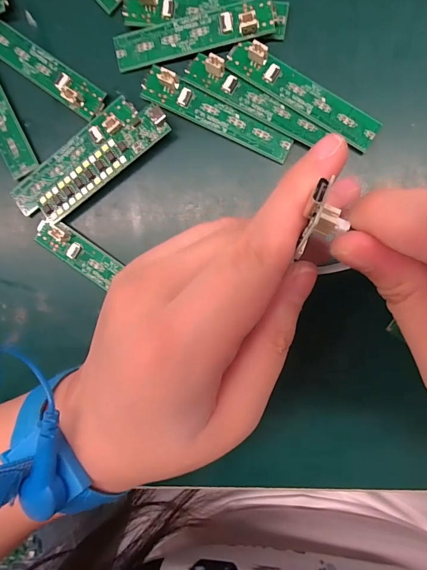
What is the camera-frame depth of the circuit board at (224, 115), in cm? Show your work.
Opposite edges: (145, 78), (289, 150)
Physical size across the view ≈ 8.3 cm
Apparent size = √((289 - 145)² + (150 - 78)²) = 161 px
Focal length ≈ 340 px
Distance from the camera = focal length × physical size / apparent size = 340 × 8.3 / 161 = 17.5 cm
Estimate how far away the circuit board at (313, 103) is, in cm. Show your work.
Opposite edges: (232, 48), (373, 138)
Physical size across the view ≈ 8.3 cm
Apparent size = √((373 - 232)² + (138 - 48)²) = 167 px
Distance from the camera = focal length × physical size / apparent size = 340 × 8.3 / 167 = 16.9 cm
